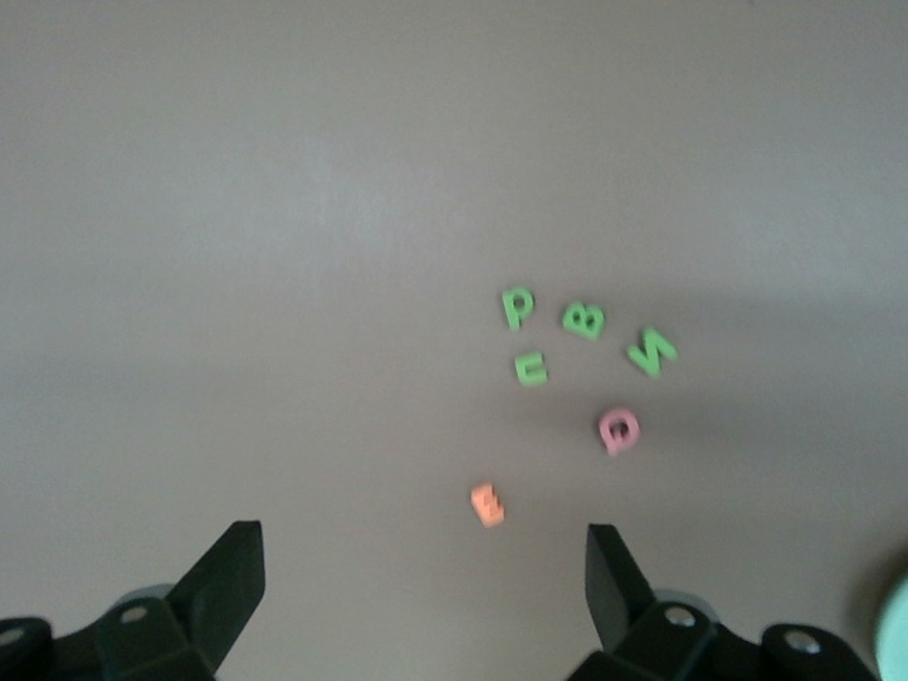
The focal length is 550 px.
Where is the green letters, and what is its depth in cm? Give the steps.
Position in the image: (583, 319)
Edge pixels: (563, 311), (603, 326)
Size in pixels = sqrt((603 - 563)^2 + (326 - 311)^2) = 43 px
True size: about 3.6 cm
Distance = focal length * true size / size in pixels = 550 * 3.6 / 43 = 46.0 cm
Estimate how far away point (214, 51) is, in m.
0.457
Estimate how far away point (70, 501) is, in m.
0.540
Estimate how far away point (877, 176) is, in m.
0.431
